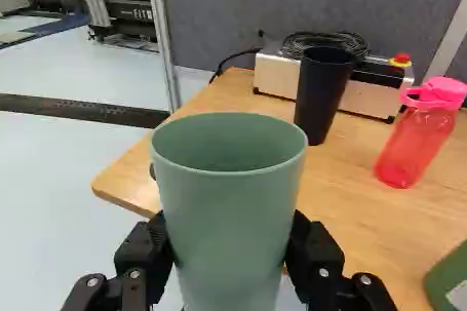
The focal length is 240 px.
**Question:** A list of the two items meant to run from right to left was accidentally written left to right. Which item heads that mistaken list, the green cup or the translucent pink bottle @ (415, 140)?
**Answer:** the green cup

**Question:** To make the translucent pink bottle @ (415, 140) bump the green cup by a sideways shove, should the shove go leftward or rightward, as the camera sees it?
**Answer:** leftward

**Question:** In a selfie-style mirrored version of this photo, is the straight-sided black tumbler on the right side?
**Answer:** no

